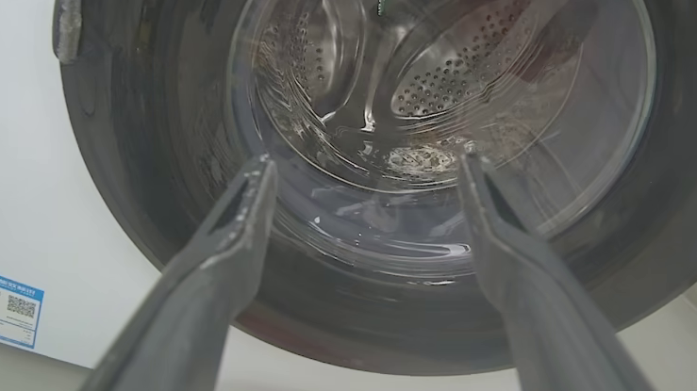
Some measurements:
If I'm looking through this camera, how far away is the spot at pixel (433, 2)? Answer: Estimated at 12.9 inches.
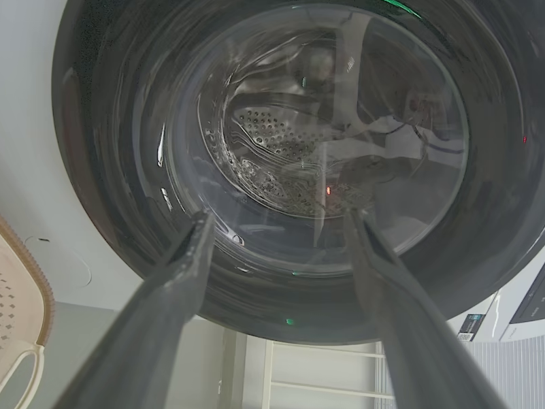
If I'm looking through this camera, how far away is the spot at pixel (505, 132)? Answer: Estimated at 10.9 inches.
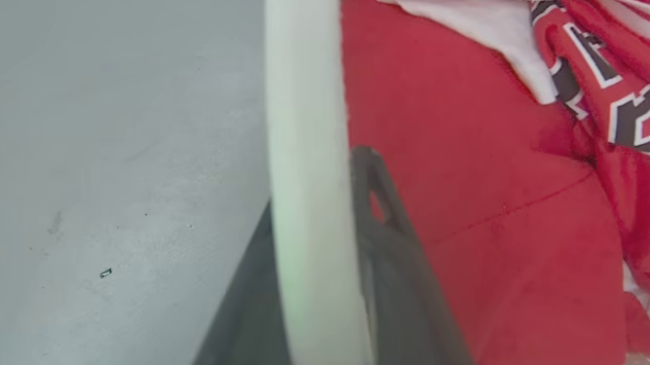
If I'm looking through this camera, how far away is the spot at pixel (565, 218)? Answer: Estimated at 8.2 inches.
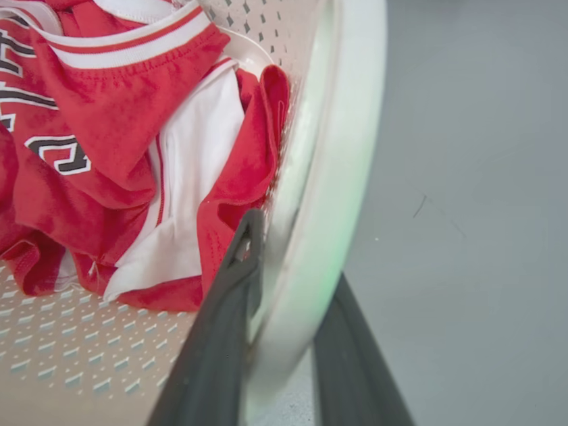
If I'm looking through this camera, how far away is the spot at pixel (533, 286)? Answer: Estimated at 9.5 inches.
